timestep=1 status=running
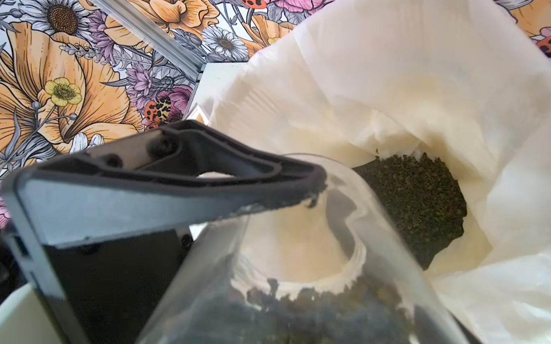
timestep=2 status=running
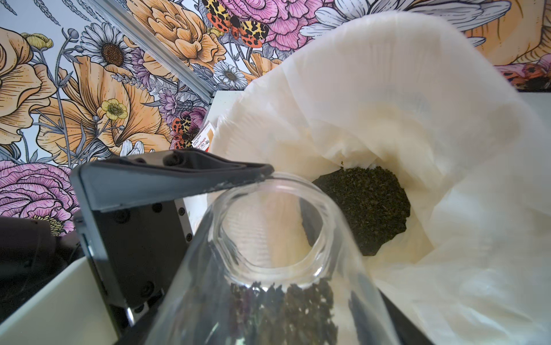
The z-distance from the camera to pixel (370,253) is 35.8 cm.
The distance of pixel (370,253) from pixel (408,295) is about 24.3 cm.
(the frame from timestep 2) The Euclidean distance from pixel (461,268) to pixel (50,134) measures 78.5 cm.
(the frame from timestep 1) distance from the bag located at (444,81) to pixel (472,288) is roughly 18.0 cm
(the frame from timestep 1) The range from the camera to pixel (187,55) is 79.4 cm.
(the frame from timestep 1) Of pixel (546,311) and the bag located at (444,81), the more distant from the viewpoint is the bag located at (444,81).
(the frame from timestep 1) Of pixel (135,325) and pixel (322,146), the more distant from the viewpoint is pixel (322,146).
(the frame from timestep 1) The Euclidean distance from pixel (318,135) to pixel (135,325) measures 27.6 cm.
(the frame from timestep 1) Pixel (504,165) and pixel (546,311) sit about 9.6 cm from each other.
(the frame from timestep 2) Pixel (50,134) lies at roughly 48.5 cm from the camera.
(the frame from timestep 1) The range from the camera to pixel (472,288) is 15.1 cm.
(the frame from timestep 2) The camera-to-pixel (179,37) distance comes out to 55.1 cm.
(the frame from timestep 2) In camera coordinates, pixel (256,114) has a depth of 24.9 cm.
